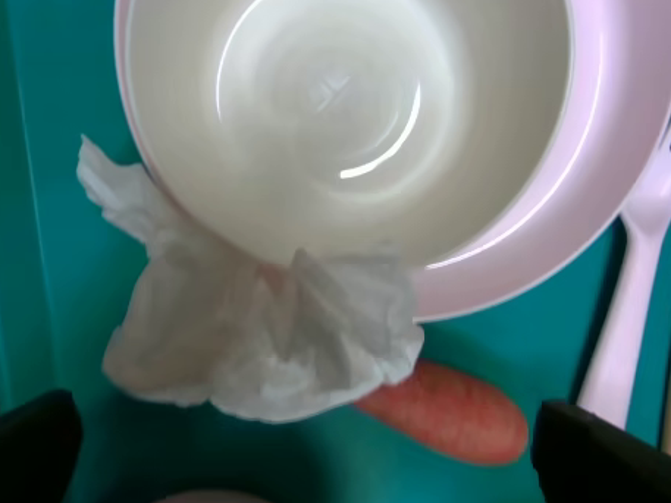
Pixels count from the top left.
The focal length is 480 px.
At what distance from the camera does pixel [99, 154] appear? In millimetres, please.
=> 156 millimetres
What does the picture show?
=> A close view of dishes, a crumpled white tissue and an orange-red, carrot-like object on a teal surface.
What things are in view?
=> A bowl, a plate, a crumpled tissue, an orange-red carrot-like object, a pale pink utensil and two dark gripper tips are in view.
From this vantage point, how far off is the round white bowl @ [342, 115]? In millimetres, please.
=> 172 millimetres
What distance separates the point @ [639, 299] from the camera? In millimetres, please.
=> 185 millimetres
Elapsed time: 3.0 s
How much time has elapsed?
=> 3.0 seconds
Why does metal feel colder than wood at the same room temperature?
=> Metal conducts heat away from your skin faster than wood does.
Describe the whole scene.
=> A shiny off-white bowl sits on a pale pink plate on a teal surface. A crumpled white tissue lies against the bowl, partly covering a rounded orange-red object that looks like a carrot. A pale pink utensil is at the right, and dark gripper tips show at the lower edges.
